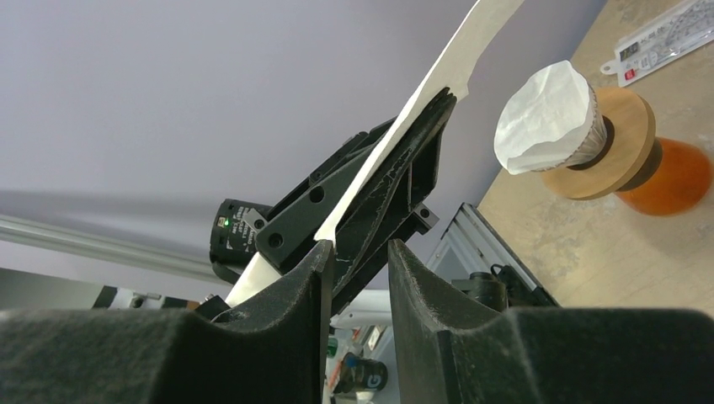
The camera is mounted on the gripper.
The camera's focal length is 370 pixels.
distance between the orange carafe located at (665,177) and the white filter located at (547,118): 6.2 in
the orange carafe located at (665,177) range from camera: 15.2 in
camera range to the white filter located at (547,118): 13.8 in
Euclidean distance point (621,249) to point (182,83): 25.9 in
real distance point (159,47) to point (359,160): 19.6 in
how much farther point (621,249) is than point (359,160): 10.6 in
